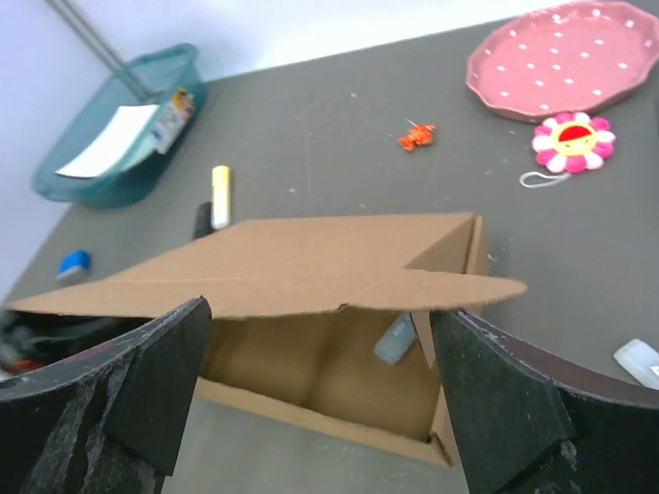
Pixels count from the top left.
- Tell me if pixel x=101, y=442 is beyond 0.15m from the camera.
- No.
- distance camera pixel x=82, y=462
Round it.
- 0.07m.
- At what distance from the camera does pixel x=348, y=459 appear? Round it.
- 0.33m.
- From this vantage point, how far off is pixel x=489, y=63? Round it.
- 0.51m.
